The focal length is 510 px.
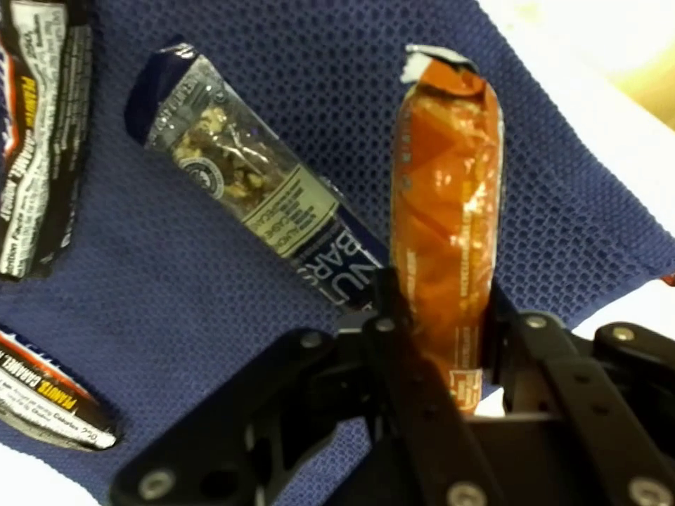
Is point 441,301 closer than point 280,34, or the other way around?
point 441,301

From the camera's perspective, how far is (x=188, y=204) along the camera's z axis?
8.87 inches

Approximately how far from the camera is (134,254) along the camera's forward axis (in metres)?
0.240

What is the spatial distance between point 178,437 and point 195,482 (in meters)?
0.012

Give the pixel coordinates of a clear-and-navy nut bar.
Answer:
(264, 190)

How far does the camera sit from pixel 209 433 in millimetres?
91

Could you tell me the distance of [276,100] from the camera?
201mm

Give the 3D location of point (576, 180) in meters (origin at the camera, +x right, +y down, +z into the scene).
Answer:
(0.094, -0.029, 0.203)

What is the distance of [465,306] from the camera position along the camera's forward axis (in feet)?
0.463

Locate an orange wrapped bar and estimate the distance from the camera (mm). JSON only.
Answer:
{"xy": [444, 197], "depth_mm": 130}

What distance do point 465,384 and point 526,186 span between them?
0.094 meters

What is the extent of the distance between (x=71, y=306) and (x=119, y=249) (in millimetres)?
46

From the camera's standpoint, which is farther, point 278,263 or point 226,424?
point 278,263

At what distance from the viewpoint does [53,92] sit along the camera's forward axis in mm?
183

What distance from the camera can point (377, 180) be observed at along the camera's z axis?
21.1 cm

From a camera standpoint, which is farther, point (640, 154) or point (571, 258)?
point (571, 258)

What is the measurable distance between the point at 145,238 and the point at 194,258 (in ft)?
0.078

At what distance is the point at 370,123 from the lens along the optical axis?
0.658 feet

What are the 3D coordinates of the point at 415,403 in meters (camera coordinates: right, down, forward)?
(0.014, 0.027, 0.091)
